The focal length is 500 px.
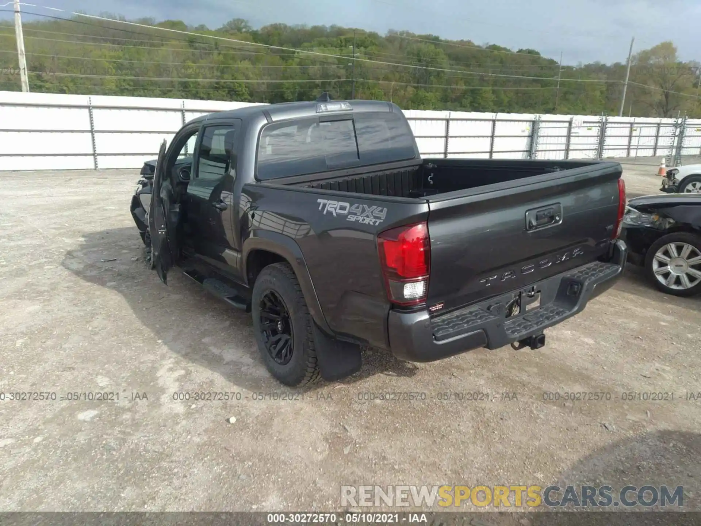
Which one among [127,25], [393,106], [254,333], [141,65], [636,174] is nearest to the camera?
[254,333]

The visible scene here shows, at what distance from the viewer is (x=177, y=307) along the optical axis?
5.26 meters

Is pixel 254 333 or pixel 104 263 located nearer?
pixel 254 333

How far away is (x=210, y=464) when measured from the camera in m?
2.89

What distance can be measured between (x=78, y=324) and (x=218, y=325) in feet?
4.42

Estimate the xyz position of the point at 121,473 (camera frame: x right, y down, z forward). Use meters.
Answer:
(-1.29, 1.19, 2.83)

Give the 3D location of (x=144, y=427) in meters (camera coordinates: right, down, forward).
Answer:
(-1.33, 1.07, 3.24)

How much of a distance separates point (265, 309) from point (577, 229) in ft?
7.46

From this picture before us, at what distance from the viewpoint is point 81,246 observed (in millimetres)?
7527

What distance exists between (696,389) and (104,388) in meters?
4.26

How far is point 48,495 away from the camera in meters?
2.66

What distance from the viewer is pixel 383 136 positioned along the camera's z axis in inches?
183

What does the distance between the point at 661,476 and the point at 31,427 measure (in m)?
3.79

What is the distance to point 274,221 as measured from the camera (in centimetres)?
344

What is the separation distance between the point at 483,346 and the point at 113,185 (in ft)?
43.8

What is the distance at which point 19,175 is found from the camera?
15.3 m

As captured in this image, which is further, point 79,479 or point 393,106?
point 393,106

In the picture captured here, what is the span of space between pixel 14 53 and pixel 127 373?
44.4m

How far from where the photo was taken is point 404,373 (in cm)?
383

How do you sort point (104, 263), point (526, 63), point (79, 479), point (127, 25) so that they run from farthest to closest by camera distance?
point (526, 63) > point (127, 25) > point (104, 263) > point (79, 479)

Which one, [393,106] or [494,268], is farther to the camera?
[393,106]

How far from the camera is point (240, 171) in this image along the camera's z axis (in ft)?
12.7

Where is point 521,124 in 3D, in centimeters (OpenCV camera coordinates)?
(751, -609, 2197)
